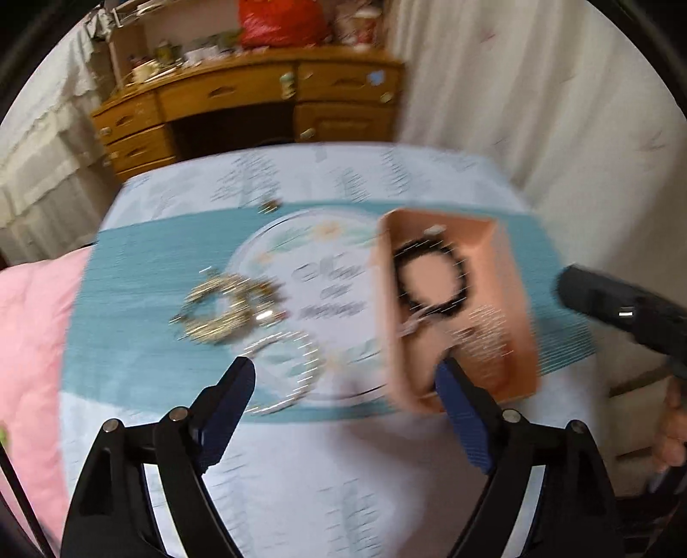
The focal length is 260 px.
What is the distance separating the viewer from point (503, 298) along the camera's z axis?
21.9cm

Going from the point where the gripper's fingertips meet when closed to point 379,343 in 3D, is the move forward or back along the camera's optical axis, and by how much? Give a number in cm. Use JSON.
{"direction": "forward", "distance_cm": 8.6}

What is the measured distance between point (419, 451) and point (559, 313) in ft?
0.784

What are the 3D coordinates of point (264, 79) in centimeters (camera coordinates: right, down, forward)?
(-24.4, -66.8, 60.7)

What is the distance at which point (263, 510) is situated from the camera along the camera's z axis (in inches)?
5.57

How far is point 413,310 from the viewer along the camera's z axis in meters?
0.218

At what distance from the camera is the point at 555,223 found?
0.289 metres

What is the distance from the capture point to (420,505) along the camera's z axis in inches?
5.86

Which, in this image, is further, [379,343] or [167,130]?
[167,130]

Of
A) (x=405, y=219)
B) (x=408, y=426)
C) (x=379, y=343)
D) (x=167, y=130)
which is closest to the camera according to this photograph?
(x=408, y=426)

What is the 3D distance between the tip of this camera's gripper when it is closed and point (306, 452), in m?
0.097

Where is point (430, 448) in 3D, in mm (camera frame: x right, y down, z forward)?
(70, 124, 174)

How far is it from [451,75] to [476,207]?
374 mm

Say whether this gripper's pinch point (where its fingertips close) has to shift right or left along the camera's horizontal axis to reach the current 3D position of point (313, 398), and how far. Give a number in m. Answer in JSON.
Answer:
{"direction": "left", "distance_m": 0.021}

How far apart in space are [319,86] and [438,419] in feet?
2.973

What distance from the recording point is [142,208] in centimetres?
28.2

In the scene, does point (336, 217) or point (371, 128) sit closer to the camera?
point (336, 217)

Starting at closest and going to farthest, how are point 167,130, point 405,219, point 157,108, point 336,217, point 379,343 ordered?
point 379,343 < point 405,219 < point 336,217 < point 157,108 < point 167,130

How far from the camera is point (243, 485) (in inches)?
5.91

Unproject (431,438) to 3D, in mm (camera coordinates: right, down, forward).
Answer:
(71, 117, 178)

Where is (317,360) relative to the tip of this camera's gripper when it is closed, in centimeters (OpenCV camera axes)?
(-1.9, 2.1, 7.5)

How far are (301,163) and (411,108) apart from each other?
56.9 centimetres

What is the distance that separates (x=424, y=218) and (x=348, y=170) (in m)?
0.148

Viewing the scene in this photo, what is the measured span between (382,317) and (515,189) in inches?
13.78

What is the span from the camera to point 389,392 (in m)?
0.196

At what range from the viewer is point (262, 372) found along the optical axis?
0.647 ft
